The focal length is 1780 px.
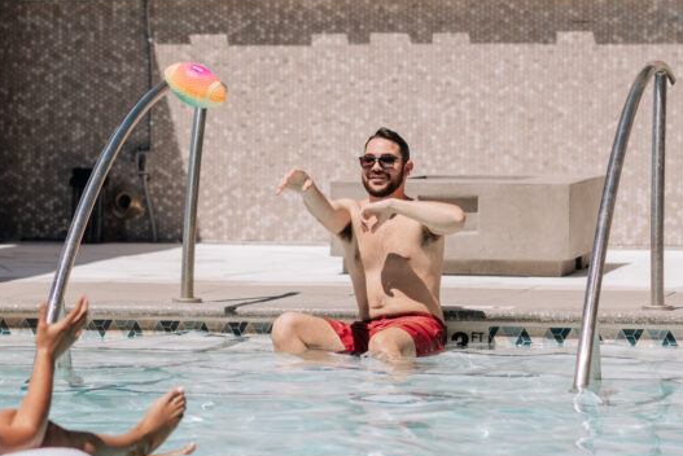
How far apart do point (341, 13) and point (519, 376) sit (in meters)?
6.02

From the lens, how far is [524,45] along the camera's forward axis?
12.6 m

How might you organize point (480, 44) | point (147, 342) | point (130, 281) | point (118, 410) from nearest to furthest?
point (118, 410)
point (147, 342)
point (130, 281)
point (480, 44)

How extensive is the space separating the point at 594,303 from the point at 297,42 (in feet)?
21.8

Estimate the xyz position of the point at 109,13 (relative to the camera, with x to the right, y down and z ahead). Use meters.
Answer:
(-1.72, -1.59, 13.06)

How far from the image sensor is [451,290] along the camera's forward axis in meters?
9.39

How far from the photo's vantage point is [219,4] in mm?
12912

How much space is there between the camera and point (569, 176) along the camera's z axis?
11369mm

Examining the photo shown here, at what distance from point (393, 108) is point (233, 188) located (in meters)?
1.32

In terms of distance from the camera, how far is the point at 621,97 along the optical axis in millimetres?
12420

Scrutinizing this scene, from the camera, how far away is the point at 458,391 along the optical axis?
6.84 metres

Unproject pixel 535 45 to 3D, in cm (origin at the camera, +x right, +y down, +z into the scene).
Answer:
(137, -128, 1257)

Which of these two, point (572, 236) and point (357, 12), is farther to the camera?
point (357, 12)

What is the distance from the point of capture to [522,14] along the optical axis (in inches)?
494

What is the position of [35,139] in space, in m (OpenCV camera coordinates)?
(-2.30, -0.67, 13.28)

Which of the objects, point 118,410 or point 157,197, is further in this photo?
point 157,197

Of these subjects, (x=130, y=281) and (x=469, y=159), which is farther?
(x=469, y=159)

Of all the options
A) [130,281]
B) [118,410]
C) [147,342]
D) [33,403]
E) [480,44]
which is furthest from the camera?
[480,44]

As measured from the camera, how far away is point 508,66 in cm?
1262

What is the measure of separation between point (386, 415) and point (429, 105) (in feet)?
21.4

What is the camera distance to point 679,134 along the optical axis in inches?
491

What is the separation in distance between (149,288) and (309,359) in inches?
82.6

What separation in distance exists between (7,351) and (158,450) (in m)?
2.39
